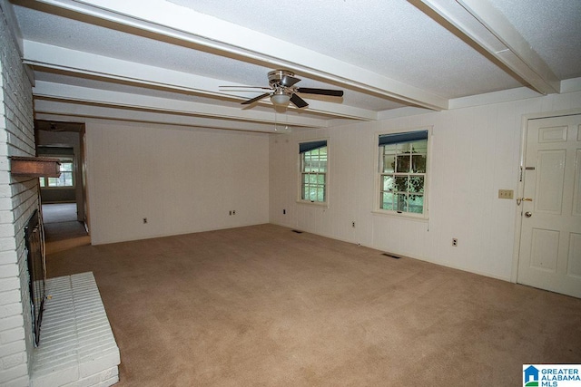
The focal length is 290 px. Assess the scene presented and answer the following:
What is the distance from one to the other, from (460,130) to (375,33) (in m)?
2.66

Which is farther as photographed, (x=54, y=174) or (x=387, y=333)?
(x=387, y=333)

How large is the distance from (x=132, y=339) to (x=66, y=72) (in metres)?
2.48

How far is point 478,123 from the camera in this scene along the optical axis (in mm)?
3910

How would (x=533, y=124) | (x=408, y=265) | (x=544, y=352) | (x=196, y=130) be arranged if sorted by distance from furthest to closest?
(x=196, y=130), (x=408, y=265), (x=533, y=124), (x=544, y=352)

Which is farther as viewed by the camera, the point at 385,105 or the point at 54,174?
the point at 385,105

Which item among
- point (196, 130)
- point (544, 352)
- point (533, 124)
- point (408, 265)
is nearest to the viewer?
point (544, 352)

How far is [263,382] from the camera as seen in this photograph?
6.53 ft

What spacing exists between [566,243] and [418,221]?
174 centimetres

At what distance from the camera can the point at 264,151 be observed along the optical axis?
302 inches

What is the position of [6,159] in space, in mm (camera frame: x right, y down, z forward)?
(-1501, -178, 1533)

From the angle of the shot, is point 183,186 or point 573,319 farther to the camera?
point 183,186

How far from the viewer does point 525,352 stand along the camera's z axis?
2297 millimetres

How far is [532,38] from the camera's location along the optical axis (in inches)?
85.4

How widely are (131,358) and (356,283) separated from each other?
252 centimetres

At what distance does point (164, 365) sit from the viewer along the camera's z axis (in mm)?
2164

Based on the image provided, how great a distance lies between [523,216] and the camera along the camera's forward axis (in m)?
3.61

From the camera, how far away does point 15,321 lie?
5.25ft

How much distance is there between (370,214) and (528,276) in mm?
2360

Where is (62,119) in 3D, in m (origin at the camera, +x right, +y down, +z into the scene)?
(-4.07, -1.33, 5.16)

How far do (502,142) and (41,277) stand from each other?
5.41 metres

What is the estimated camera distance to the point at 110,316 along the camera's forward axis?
2867 millimetres

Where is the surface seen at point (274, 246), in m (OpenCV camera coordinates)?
(-0.30, 1.00, 5.50)
